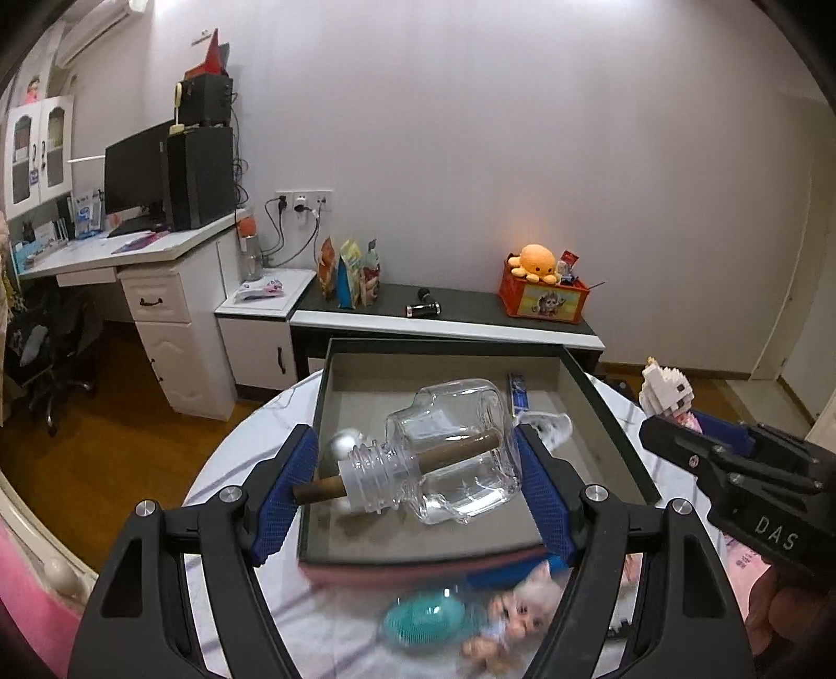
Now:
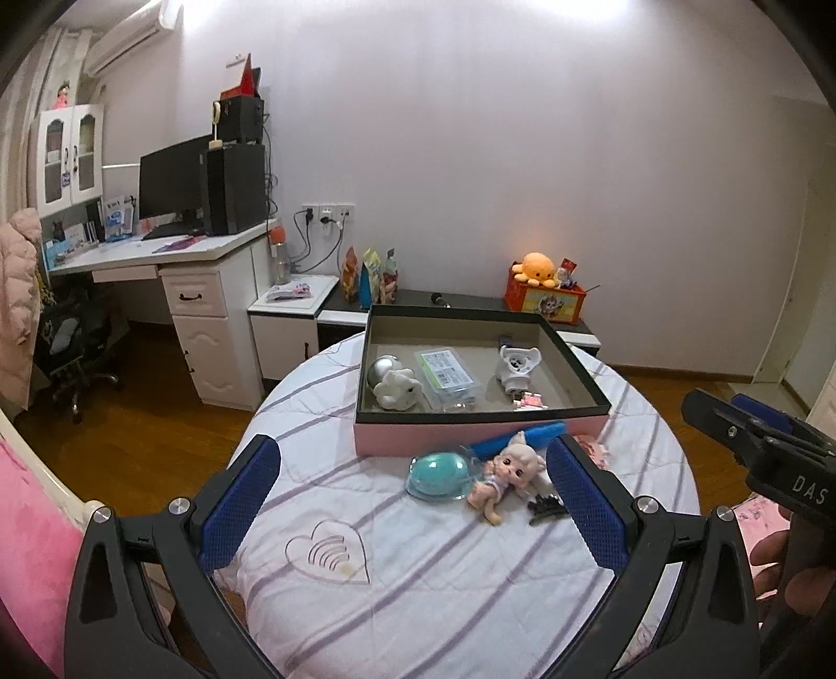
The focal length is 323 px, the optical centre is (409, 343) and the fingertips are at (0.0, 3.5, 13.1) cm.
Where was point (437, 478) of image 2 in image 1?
[423, 634]
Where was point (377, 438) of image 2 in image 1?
[335, 575]
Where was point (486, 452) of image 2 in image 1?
[490, 582]
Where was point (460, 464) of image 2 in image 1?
[454, 611]
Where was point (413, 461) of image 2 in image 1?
[389, 607]
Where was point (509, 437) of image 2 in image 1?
[525, 570]
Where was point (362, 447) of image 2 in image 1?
[314, 581]
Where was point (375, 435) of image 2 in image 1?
[332, 573]
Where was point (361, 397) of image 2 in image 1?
[308, 520]
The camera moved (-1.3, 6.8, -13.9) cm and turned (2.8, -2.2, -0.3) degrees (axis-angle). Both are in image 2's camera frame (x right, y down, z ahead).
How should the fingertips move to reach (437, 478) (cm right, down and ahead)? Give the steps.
Match in image 1: (423, 634)
Lens distortion: too large to triangulate
Depth by eye ~ 26.8 cm
Right of the camera ~ 2.4 cm
Down from the camera ~ 12.0 cm
Offset = (right, down, depth) - fingertips = (2.4, 12.0, 26.8) - (0.0, 3.5, 13.1) = (2.4, 8.5, 13.7) cm
Is that point where the fingertips would close? no
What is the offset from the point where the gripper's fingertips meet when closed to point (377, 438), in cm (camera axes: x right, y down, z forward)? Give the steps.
Match in image 1: (335, 575)
Lens distortion: too large to triangulate
Depth by eye ~ 29.8 cm
Right of the camera ~ -3.1 cm
Down from the camera ~ 9.1 cm
Offset = (right, down, depth) - fingertips = (-3.1, 9.1, 29.8) - (0.0, 3.5, 13.1) = (-3.1, 5.6, 16.7) cm
Is that point where the fingertips would close? no
